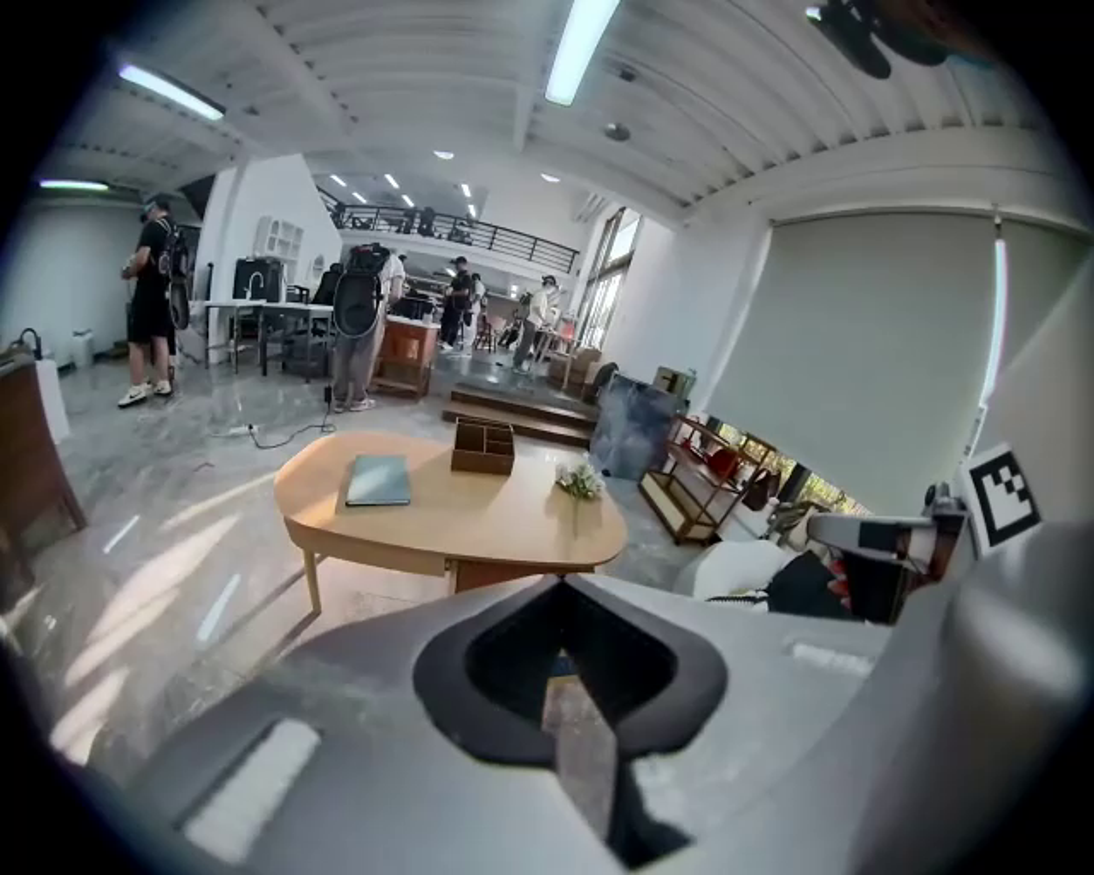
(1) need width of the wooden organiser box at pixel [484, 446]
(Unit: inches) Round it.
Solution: 8 in
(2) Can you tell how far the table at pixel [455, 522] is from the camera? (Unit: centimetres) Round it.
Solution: 56 cm from the camera.
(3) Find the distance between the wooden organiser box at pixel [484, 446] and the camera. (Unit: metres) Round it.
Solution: Its depth is about 0.79 m.
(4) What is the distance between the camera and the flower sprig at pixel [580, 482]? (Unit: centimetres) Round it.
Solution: Maybe 81 cm.
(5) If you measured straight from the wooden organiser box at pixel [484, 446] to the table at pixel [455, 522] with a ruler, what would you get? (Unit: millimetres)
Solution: approx 282 mm
